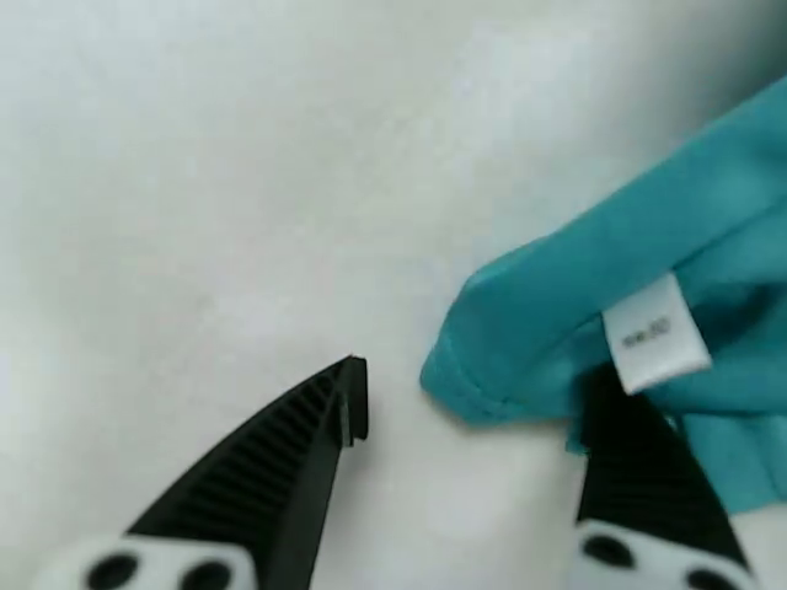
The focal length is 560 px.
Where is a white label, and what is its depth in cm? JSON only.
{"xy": [654, 334], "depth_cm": 10.3}
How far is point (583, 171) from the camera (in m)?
0.127
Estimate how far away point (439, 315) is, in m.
0.139
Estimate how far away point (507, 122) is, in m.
0.126
